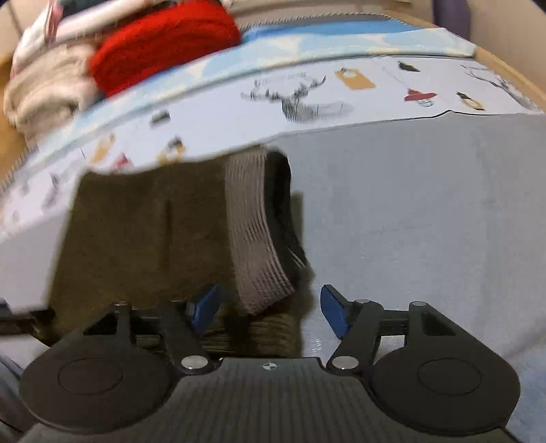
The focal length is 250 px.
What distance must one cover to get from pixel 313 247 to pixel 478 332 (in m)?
0.202

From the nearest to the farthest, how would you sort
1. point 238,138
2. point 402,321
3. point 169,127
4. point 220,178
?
point 402,321 → point 220,178 → point 238,138 → point 169,127

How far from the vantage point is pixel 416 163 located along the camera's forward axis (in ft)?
1.005

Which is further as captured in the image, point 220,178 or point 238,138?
point 238,138

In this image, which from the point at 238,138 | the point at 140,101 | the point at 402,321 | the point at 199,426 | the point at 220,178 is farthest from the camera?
the point at 140,101

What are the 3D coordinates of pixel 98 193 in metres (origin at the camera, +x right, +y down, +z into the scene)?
(-0.245, -0.051, 0.296)

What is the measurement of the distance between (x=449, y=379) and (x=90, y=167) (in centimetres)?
68.0

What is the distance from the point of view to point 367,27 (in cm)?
75.2

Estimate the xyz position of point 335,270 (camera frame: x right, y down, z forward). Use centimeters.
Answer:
(6.3, 4.1, 24.8)

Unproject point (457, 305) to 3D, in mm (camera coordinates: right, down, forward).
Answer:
(183, 76, 195)

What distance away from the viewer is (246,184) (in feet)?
0.729

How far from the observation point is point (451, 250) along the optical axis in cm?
22.8

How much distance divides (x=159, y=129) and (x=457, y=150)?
584mm

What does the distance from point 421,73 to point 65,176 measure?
960 mm

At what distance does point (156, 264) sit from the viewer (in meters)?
0.258

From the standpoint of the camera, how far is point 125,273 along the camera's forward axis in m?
0.260

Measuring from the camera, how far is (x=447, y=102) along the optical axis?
385 millimetres

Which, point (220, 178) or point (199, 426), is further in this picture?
point (220, 178)

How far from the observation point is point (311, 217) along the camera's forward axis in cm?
28.7

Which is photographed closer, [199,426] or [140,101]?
[199,426]

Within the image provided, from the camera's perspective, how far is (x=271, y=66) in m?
0.578

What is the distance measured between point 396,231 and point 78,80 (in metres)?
1.190

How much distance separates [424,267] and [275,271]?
0.160 m
